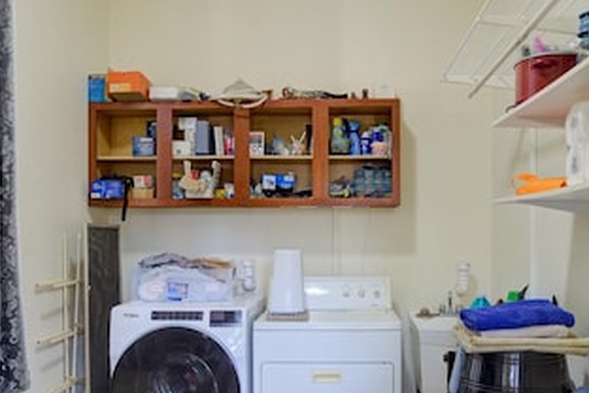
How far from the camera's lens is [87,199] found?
10.6ft

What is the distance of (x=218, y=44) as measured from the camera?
3.55 m

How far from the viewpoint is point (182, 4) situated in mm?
3587

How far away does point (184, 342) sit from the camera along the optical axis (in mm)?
2637

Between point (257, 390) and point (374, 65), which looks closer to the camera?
point (257, 390)

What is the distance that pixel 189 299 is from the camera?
110 inches

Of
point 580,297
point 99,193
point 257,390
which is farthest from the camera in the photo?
point 99,193

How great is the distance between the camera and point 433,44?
11.6ft

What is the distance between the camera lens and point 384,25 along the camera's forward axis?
355 cm

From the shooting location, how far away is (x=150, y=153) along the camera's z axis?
3.27m

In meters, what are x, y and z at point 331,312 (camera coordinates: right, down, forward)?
(0.19, 0.60, 3.19)

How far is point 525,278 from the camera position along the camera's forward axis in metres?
2.82

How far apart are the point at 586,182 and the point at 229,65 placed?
2.46 m

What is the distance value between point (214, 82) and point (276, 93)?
0.43 meters

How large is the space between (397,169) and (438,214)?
0.46m

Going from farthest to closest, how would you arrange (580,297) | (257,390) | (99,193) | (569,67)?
(99,193), (257,390), (580,297), (569,67)

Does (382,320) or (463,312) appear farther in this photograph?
(382,320)

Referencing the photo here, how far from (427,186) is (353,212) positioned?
1.40 feet

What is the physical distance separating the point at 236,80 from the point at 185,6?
512 millimetres

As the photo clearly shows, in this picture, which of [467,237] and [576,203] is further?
[467,237]

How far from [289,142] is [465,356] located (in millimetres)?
1721

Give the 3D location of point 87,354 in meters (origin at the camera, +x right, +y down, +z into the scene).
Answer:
(-0.98, 0.74, 2.80)

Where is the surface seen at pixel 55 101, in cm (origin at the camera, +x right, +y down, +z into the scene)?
(-113, -45, 291)
